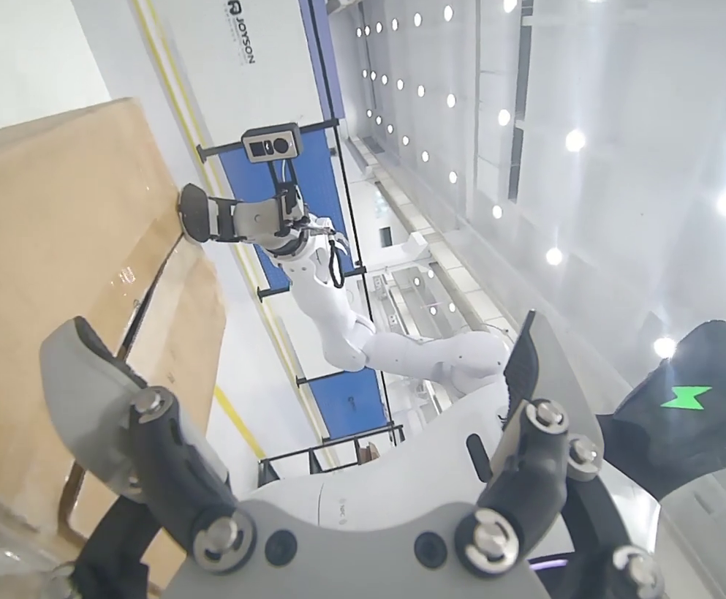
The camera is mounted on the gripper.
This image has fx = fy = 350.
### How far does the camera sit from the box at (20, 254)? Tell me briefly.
Around 0.14 metres.

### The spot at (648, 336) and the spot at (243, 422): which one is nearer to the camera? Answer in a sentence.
The spot at (243, 422) sits closer.

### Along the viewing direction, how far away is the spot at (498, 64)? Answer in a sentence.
Its depth is about 4.95 metres.

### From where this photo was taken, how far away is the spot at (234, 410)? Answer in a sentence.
It's about 2.46 metres away.

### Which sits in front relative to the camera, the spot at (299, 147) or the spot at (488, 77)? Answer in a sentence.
The spot at (299, 147) is closest.

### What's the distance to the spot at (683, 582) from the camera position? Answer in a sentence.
I'd say 3.08 metres.

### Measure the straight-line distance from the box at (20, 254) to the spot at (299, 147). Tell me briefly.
Close to 0.33 metres.

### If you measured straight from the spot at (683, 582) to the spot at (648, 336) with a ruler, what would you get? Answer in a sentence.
They're about 2.54 metres apart.

